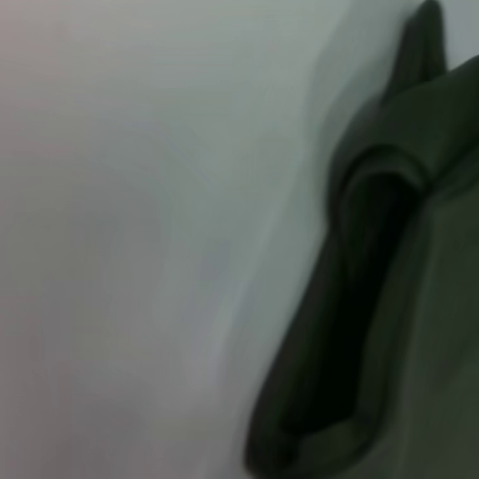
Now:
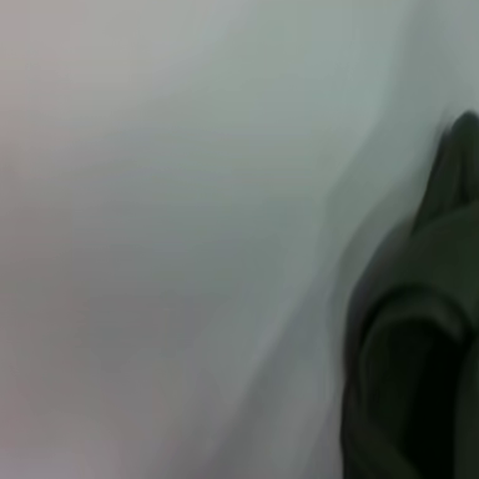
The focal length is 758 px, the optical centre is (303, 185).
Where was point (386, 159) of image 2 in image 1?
[358, 39]
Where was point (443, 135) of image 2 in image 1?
[407, 20]
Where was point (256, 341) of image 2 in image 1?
[256, 186]
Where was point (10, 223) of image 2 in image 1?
[69, 75]
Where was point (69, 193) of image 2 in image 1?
[109, 53]
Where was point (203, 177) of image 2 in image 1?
[209, 47]
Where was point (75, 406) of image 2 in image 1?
[125, 221]
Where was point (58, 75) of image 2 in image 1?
out of view
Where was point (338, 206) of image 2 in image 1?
[319, 79]
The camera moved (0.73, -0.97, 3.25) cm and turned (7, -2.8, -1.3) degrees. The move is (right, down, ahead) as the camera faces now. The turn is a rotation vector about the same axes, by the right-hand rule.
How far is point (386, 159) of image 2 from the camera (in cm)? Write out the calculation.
In image 1: (358, 39)
Lens distortion: small
Corrected for the turn = (358, 39) rotated by (-7, 2.8, 1.3) degrees = (397, 135)
Shift in y = 135 − 159 = -24 px
Pixels from centre = 135 − 185 = -50 px
Depth = (focal length × move down − pixels from centre × move ahead) / shift = (758 × (-0.97) − (-50) × 3.25) / (-24) = (-735.26 − (-162.5)) / (-24) = -572.76 / (-24) = 23.9 cm
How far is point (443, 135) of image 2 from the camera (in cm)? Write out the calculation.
In image 1: (407, 20)
Lens distortion: small
Corrected for the turn = (407, 20) rotated by (-7, 2.8, 1.3) degrees = (445, 117)
Shift in y = 117 − 135 = -18 px
Pixels from centre = 117 − 185 = -68 px
Depth = (focal length × move down − pixels from centre × move ahead) / shift = (758 × (-0.97) − (-68) × 3.25) / (-18) = (-735.26 − (-221)) / (-18) = -514.26 / (-18) = 28.6 cm
